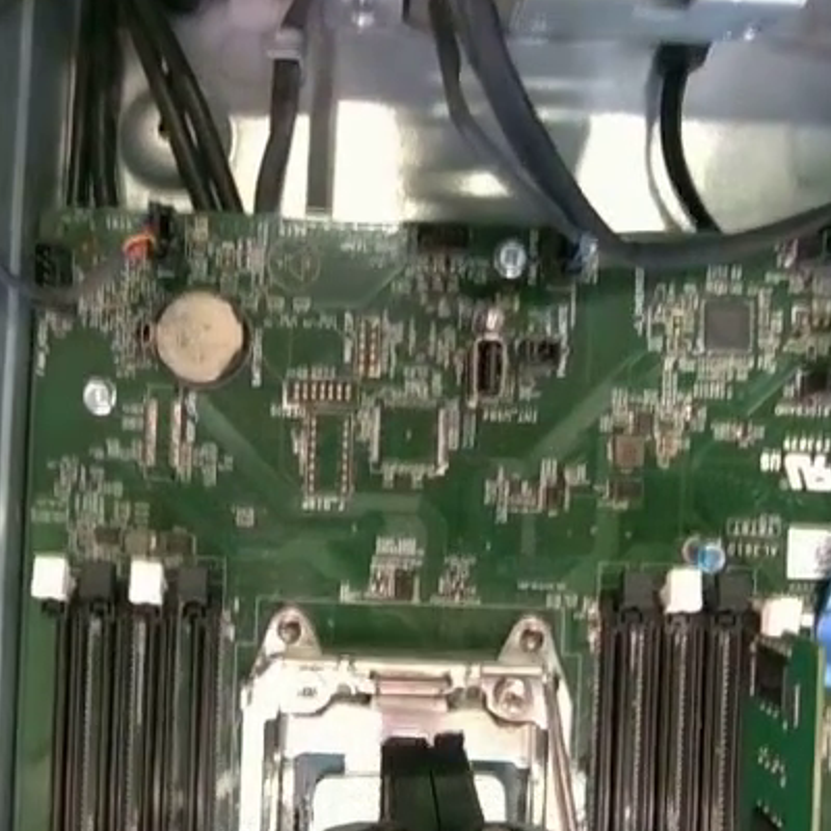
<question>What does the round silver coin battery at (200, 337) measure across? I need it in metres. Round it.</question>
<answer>0.02 meters</answer>
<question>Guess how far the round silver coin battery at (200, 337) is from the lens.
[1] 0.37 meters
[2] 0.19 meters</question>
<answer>2</answer>
